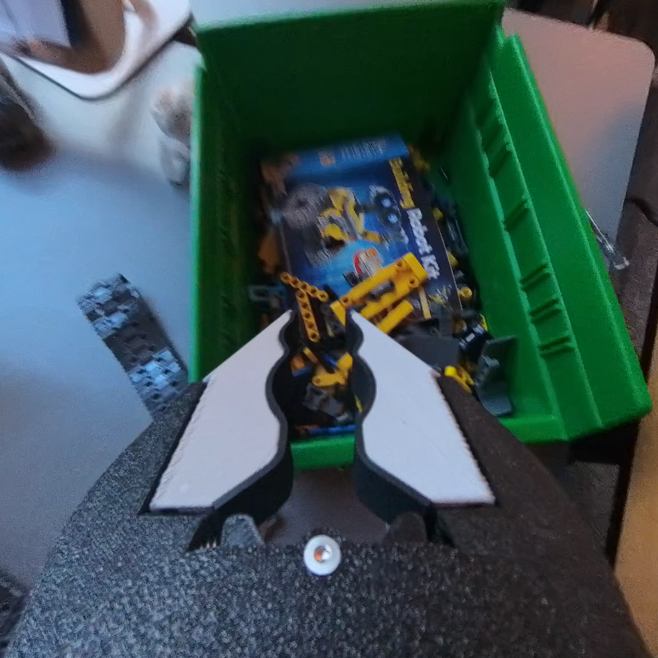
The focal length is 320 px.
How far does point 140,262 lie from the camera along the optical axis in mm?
288

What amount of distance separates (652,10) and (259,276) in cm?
206.8

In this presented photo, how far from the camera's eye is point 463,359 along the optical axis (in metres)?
0.237

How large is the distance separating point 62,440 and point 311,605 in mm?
285

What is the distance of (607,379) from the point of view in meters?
0.165

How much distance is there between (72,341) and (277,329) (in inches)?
9.54

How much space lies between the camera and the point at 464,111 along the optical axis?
28.0cm

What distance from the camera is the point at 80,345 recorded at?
0.865 feet

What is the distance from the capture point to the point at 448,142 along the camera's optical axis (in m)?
0.310

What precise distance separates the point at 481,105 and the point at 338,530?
33.2 cm

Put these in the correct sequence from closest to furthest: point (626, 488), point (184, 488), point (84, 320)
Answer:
point (184, 488) → point (626, 488) → point (84, 320)

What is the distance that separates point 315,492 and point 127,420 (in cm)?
15.5

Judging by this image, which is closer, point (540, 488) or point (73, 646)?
point (73, 646)

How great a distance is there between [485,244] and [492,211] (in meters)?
0.024

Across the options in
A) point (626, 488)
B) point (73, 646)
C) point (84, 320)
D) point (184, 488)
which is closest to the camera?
point (73, 646)

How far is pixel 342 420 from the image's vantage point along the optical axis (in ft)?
0.734

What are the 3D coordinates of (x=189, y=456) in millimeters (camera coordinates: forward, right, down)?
(70, -31, 28)

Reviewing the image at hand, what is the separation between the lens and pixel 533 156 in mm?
210

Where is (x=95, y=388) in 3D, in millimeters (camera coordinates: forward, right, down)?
(252, -186, 48)

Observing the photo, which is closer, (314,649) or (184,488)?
(314,649)

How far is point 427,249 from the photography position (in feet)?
0.838

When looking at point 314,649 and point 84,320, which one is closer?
point 314,649

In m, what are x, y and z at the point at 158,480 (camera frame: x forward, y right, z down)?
(0.064, -0.035, 0.031)
